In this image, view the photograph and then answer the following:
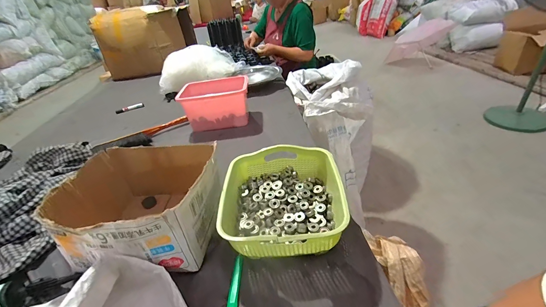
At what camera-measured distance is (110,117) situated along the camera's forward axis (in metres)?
1.262

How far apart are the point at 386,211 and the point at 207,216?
1319 millimetres

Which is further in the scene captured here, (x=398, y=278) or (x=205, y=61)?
(x=205, y=61)

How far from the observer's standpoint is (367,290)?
435mm

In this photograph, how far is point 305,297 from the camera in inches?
17.06

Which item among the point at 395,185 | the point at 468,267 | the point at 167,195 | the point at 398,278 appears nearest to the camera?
the point at 398,278

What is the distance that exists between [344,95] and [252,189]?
93.1 centimetres

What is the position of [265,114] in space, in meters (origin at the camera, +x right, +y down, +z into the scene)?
(-0.032, -0.166, 1.078)

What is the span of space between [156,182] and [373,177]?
1.309 metres

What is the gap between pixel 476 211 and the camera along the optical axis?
54.59 inches

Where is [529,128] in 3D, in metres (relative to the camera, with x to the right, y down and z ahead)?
(1.959, -0.190, 1.948)

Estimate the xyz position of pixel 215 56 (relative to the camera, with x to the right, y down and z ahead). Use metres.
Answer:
(-0.331, -0.563, 1.478)

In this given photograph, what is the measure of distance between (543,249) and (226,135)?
1588 mm

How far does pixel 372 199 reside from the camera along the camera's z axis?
1573 millimetres

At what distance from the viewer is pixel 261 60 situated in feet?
6.121

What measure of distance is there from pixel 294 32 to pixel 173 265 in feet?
5.636

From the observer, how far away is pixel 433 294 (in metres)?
1.094

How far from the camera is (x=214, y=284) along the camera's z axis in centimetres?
46.7

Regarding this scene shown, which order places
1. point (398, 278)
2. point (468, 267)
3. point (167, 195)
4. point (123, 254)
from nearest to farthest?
point (123, 254)
point (398, 278)
point (167, 195)
point (468, 267)

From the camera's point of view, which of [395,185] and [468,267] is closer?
[468,267]

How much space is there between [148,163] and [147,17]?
1481mm

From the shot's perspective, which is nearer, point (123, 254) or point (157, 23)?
point (123, 254)

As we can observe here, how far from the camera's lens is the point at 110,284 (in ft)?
1.393
